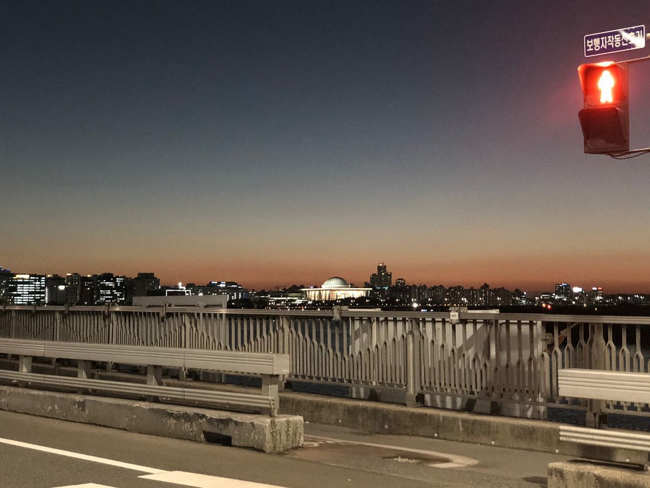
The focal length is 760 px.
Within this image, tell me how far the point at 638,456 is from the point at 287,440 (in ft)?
13.2

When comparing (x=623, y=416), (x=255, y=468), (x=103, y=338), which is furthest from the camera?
(x=623, y=416)

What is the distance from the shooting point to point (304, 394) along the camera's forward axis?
1211 cm

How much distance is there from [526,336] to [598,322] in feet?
3.62

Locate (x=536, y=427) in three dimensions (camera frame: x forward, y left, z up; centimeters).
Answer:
(927, -257, -223)

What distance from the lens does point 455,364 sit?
34.0 ft

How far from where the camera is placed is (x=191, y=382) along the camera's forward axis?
46.3ft

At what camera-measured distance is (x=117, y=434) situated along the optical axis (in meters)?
10.1

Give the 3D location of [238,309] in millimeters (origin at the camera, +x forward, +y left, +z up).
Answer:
(13152, 1505, -1139)

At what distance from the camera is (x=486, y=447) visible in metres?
9.56

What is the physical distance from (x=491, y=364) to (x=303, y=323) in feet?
11.5

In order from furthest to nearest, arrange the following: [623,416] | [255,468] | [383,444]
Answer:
[623,416] > [383,444] > [255,468]

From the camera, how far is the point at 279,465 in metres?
8.33

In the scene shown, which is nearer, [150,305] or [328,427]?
[328,427]

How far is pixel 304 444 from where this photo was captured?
385 inches

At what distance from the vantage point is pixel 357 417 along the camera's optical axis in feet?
36.2

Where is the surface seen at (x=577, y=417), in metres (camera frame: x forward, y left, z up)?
(28.73, -9.52, -6.52)

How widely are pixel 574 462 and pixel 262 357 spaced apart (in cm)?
377

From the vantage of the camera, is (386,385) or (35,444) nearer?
(35,444)

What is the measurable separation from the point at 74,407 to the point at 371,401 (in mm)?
4362

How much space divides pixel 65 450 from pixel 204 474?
6.84 ft

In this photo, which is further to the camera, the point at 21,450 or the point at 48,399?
the point at 48,399

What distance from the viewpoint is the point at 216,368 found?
9869 mm
